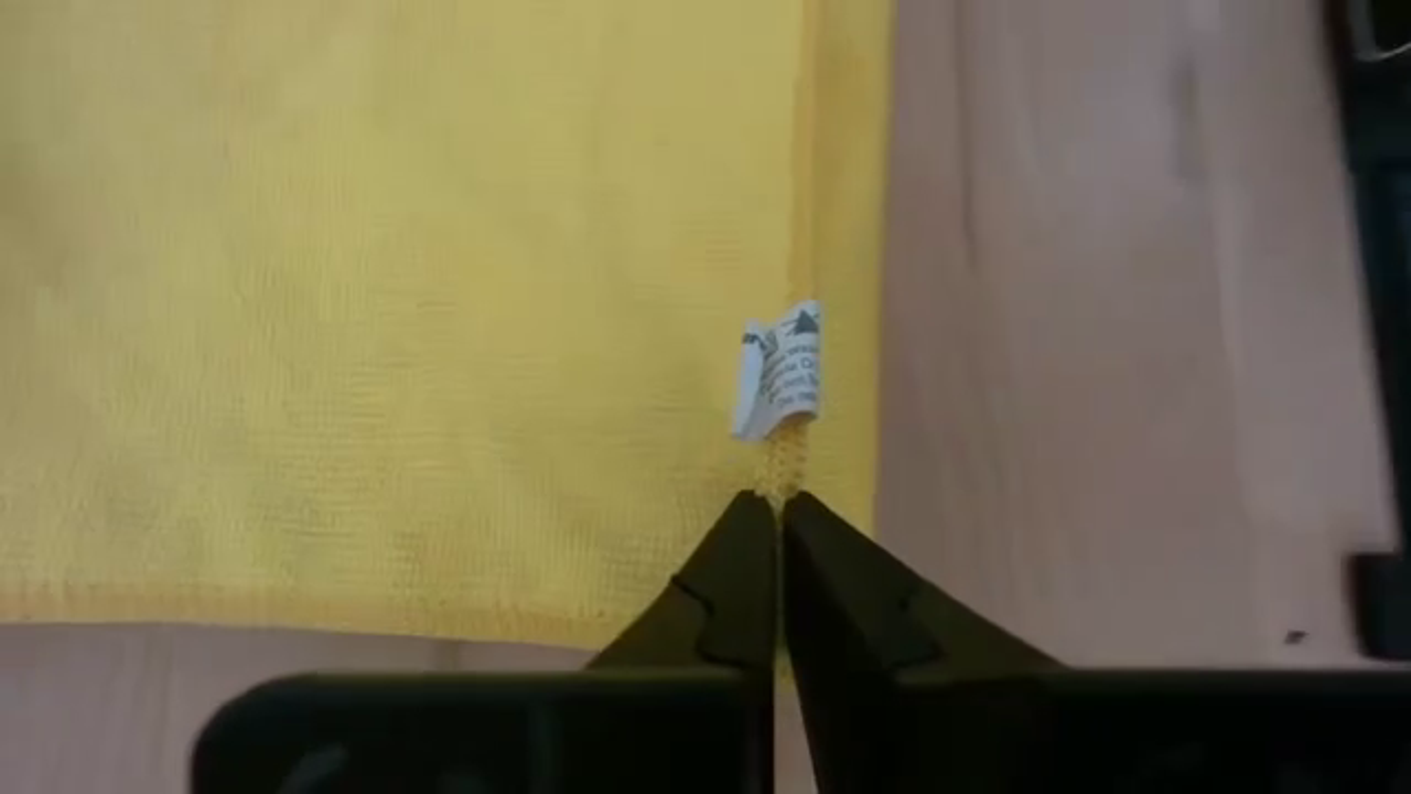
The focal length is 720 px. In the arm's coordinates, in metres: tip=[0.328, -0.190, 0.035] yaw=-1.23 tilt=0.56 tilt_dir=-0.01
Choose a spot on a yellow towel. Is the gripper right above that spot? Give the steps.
Yellow towel: at (408, 230)
Going straight down, the gripper lands at: (738, 528)
Offset right in the picture ≈ -0.062 m
Offset up in the picture ≈ 0.057 m
Picture right, in the arm's axes = (cos(yaw), sin(yaw)) = (cos(-1.23), sin(-1.23)) = (0.334, -0.942)
Picture up, in the arm's axes = (-sin(yaw), cos(yaw)) = (0.942, 0.334)
Move = offset right × picture right + offset up × picture up = -0.062 × (0.334, -0.942) + 0.057 × (0.942, 0.334) = (0.033, 0.077) m
Target = tip + move = (0.328, -0.190) + (0.033, 0.077) = (0.361, -0.113) m
Distance to move = √(0.033² + 0.077²) = 0.084 m
Lined up (within 0.02 m)? 0.084 ≥ 0.02, so no
